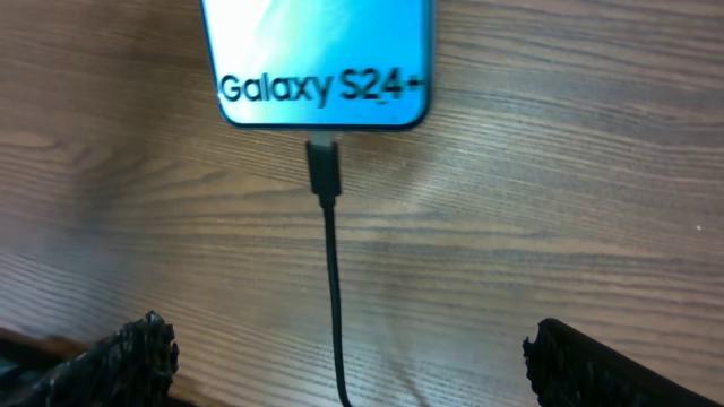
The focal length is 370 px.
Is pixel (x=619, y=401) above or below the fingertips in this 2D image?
below
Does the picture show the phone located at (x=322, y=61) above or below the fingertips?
above
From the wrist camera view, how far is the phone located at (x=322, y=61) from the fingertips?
7.9 cm
